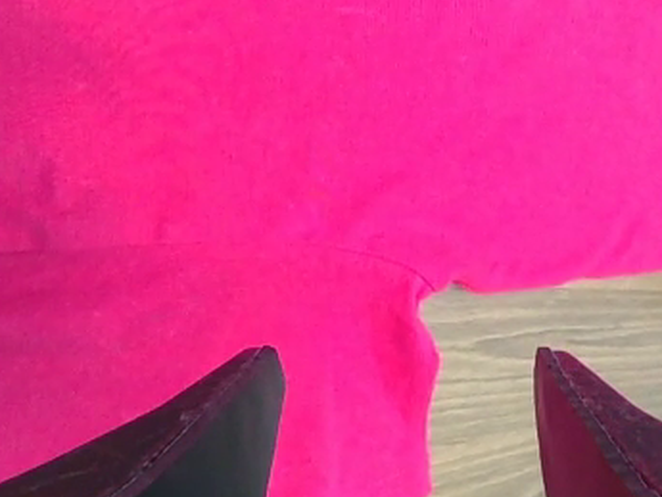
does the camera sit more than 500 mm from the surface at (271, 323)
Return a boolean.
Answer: false
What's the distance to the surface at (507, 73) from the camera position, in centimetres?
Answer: 29.4 cm
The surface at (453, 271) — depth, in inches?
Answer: 12.0 in
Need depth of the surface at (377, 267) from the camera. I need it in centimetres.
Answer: 27.9 cm
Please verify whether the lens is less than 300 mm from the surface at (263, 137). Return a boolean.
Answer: true
